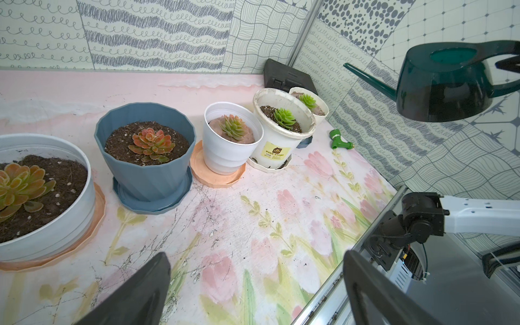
L/R of the yellow label w.r.t. gripper = right
L/R of the blue saucer at column 158, row 207 w.r.t. gripper = left
the blue saucer at column 158, row 207 z-depth (cm) = 33.8
